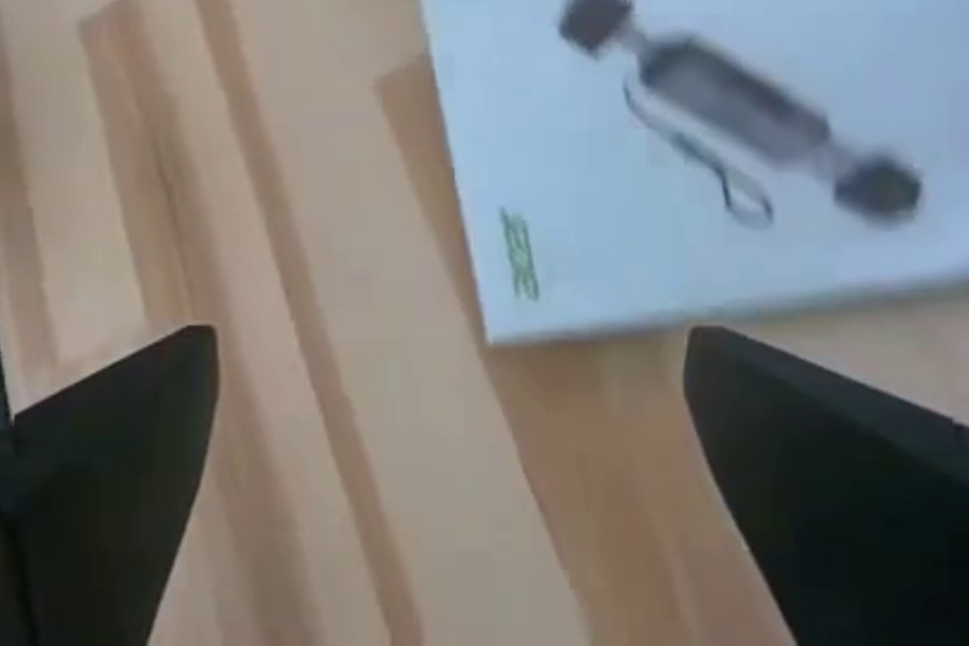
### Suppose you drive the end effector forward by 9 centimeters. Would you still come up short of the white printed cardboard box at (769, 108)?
Nope

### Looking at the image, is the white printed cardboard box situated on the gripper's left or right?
Right

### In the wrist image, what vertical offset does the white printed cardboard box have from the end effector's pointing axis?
Up: 2.3 centimeters

